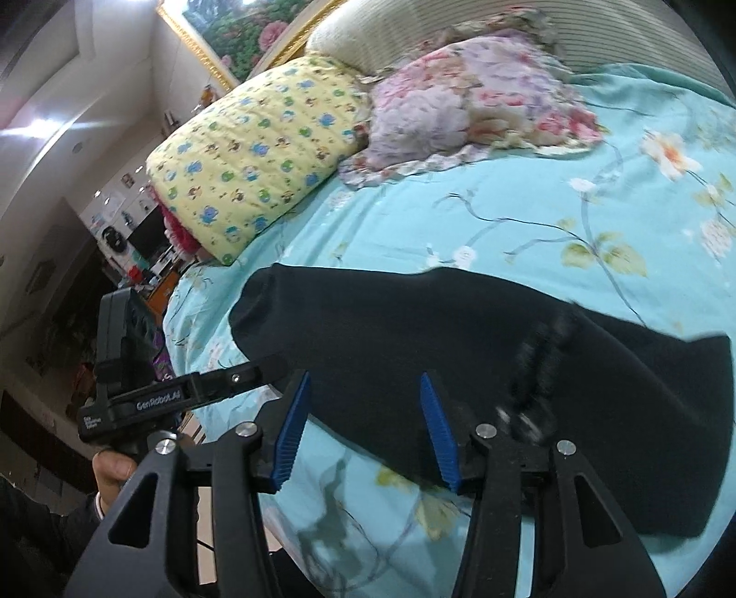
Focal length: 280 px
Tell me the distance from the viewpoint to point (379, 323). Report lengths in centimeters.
24.8 cm.
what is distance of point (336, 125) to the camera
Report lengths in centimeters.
51.3 cm.
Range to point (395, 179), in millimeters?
449 mm.
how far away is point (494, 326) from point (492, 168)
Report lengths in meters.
0.262 m.
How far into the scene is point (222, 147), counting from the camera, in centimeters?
46.5 cm.
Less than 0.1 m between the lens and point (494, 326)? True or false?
False.
